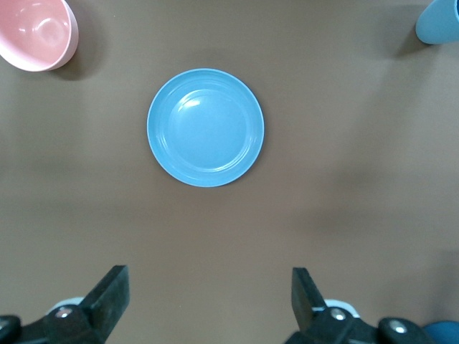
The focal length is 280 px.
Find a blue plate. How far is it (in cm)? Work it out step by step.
Pixel: (206, 125)
Endpoints: (205, 69), (205, 186)
Apparent span = 186 - 69 = 117 px
Actual span ≈ 20.0 cm
Depth = focal length × actual span / apparent span = 280 × 20.0 / 117 = 47.9 cm
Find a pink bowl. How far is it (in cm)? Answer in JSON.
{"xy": [39, 29], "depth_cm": 46.4}
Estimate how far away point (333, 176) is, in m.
0.495
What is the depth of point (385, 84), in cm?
45.9
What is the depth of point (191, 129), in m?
0.488
